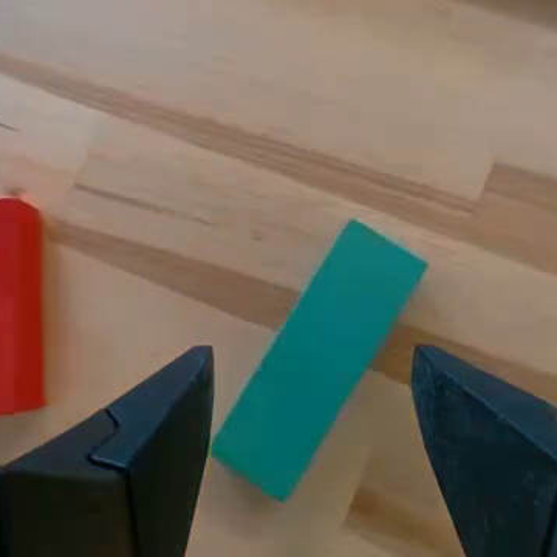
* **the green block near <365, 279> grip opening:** 0.023 metres
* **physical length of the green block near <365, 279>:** 0.071 metres
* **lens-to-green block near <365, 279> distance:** 0.133 metres
